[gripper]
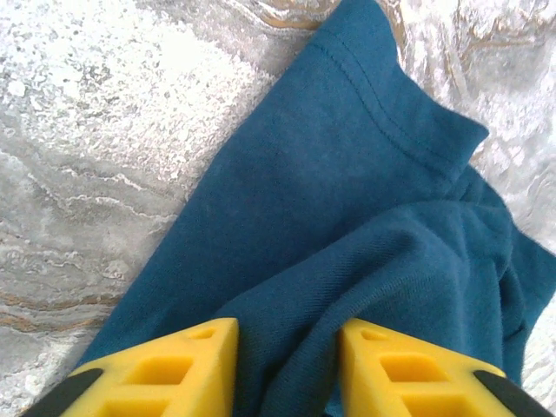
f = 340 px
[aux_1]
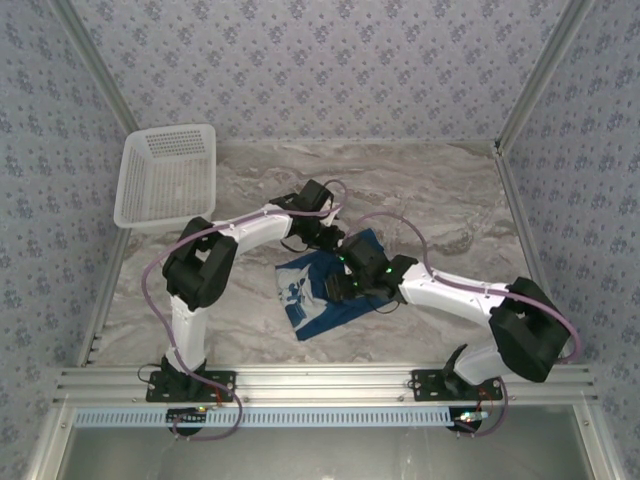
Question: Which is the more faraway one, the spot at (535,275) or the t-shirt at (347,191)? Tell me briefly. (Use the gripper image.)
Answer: The spot at (535,275).

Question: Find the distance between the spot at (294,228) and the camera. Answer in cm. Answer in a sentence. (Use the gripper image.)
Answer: The spot at (294,228) sits about 12.3 centimeters away.

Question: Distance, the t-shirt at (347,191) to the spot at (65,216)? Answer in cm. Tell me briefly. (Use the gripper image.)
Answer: Straight line: 9.6 centimeters.

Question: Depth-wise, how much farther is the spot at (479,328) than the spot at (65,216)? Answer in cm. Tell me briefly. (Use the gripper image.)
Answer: Estimated 4.2 centimeters.

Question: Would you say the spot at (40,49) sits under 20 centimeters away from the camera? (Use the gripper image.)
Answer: yep

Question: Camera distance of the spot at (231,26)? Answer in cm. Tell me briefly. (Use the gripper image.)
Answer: Looks like 11.7 centimeters.

